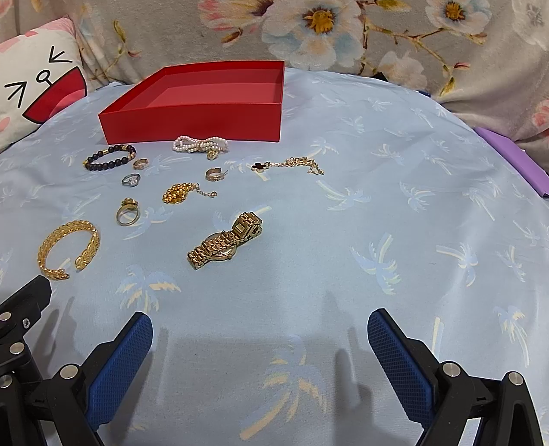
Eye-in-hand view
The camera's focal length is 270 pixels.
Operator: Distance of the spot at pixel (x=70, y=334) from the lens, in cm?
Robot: 11.8 centimeters
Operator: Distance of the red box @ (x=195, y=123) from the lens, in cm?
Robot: 29.1 centimeters
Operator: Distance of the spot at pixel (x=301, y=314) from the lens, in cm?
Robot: 14.4 centimeters
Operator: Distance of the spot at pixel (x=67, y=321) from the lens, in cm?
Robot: 12.3 centimeters
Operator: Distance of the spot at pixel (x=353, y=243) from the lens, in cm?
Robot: 18.8 centimeters
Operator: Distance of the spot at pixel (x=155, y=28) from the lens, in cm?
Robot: 46.3 centimeters
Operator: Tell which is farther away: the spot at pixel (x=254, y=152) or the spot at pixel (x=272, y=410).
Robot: the spot at pixel (x=254, y=152)
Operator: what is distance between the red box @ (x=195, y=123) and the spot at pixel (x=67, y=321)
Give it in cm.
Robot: 25.0 centimeters
